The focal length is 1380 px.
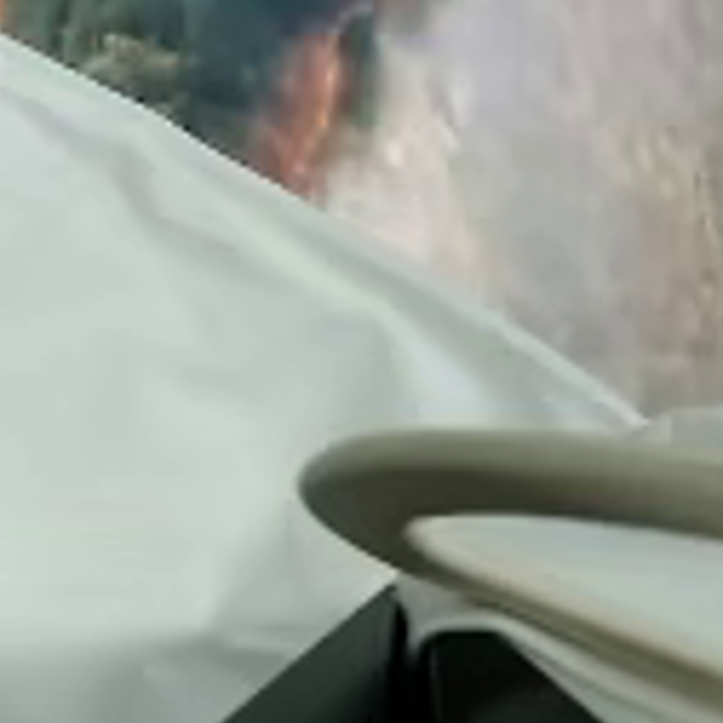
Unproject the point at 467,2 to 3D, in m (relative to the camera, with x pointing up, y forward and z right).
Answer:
(0.078, 0.304, 0.023)

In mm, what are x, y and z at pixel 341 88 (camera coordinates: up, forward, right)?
(58, 297, -4)

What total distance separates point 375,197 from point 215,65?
44 millimetres

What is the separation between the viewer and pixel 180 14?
0.933ft

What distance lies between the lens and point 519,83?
0.310 metres

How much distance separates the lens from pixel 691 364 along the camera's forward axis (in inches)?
13.12

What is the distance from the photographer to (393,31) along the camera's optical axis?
11.79 inches

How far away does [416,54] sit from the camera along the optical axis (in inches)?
11.87

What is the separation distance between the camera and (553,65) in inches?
12.30

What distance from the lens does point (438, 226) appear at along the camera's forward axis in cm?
30.8

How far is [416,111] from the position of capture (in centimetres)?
30.3

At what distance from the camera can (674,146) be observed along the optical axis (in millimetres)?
324

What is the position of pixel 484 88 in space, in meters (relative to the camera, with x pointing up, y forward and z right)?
(0.060, 0.308, 0.027)

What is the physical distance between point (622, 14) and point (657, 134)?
0.093 ft

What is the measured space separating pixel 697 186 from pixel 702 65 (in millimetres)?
28

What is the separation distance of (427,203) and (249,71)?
48 millimetres
